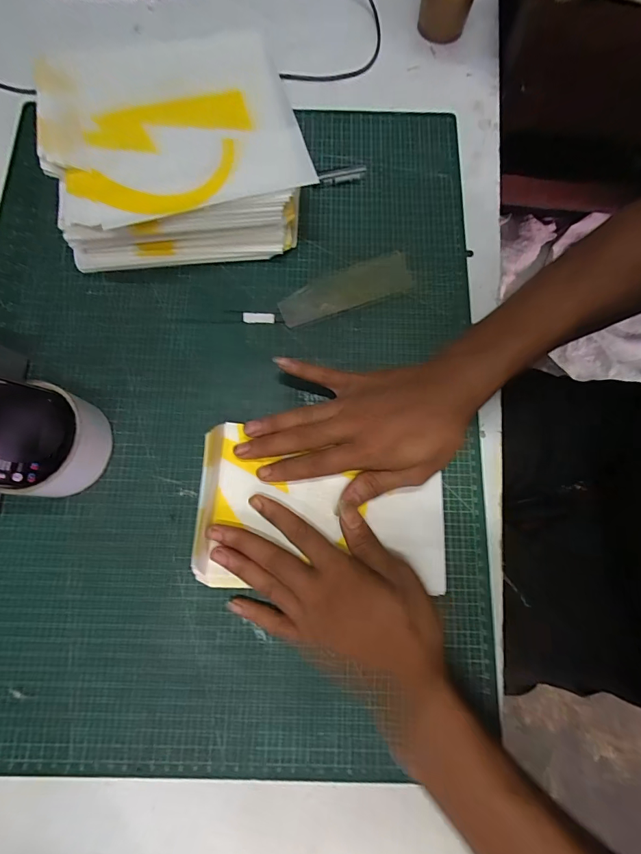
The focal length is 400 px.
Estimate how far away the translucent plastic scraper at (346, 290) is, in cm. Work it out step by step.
Edges: (278, 310), (410, 268)
True span: about 12.8 cm
Span in the image = sqrt((410 - 278)^2 + (310 - 268)^2) = 139 px
Depth = focal length * true span / span in the image = 400 * 12.8 / 139 = 36.8 cm
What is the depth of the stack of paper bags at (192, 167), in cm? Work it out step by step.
Edges: (36, 152), (308, 152)
True span: about 24.6 cm
Span in the image = 308 - 36 = 272 px
Depth = focal length * true span / span in the image = 400 * 24.6 / 272 = 36.2 cm
